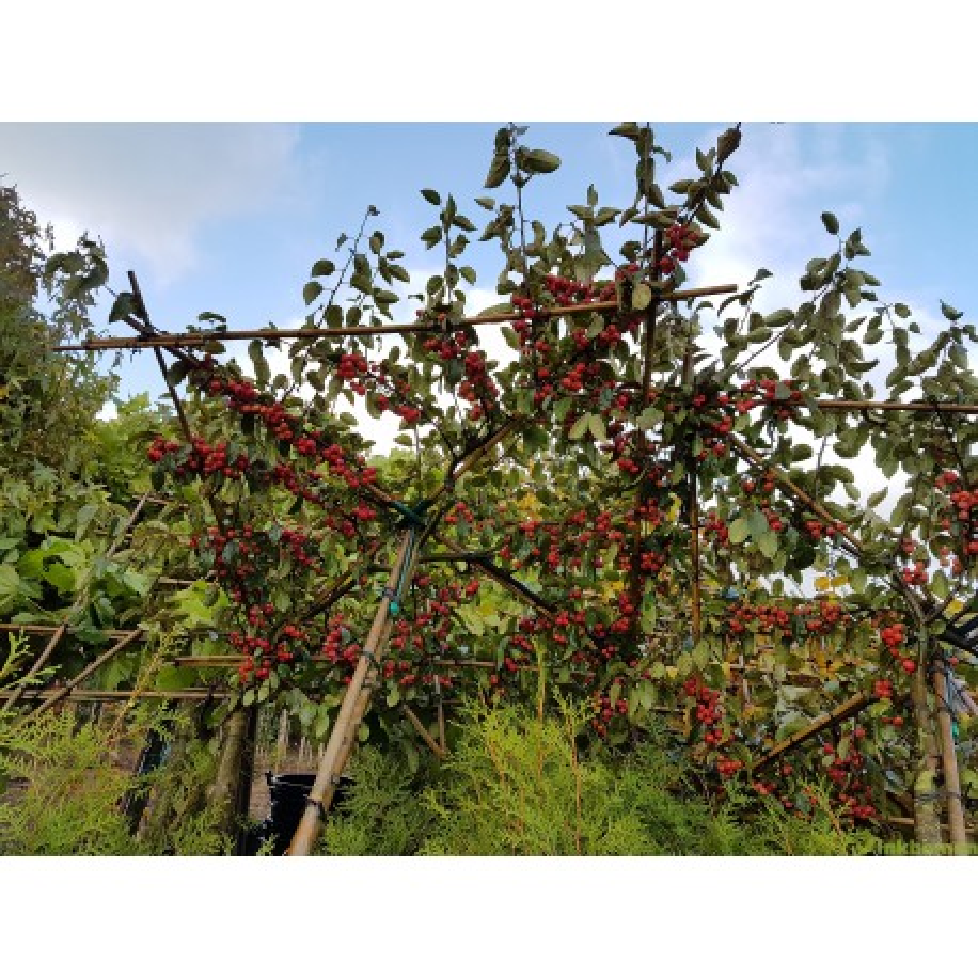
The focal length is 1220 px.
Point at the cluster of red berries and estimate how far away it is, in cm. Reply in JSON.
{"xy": [199, 458], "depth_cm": 287.9}
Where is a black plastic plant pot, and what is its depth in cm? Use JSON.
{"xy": [287, 810], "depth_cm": 332.8}
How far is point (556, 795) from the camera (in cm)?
248.0
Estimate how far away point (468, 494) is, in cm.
322.1
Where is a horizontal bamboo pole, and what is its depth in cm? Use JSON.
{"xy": [359, 329], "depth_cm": 269.6}
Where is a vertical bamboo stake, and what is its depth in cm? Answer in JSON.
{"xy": [351, 714], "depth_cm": 252.6}
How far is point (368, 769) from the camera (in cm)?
295.7
